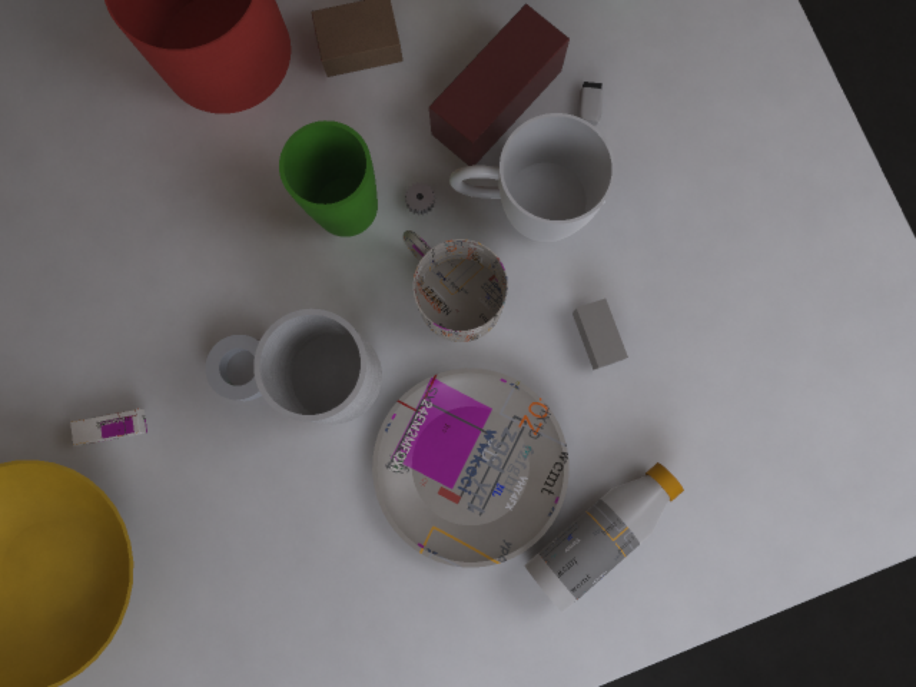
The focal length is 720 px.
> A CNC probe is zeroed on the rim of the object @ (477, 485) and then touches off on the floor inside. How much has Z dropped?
about 15 mm
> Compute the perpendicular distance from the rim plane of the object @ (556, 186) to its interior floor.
about 76 mm
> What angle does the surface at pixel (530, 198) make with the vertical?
about 90 deg
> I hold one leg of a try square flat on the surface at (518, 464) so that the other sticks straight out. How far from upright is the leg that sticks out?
about 0 deg
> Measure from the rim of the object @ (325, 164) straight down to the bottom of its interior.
about 94 mm
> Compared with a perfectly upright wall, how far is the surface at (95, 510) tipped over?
about 51 deg
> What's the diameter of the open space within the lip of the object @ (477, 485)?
about 155 mm
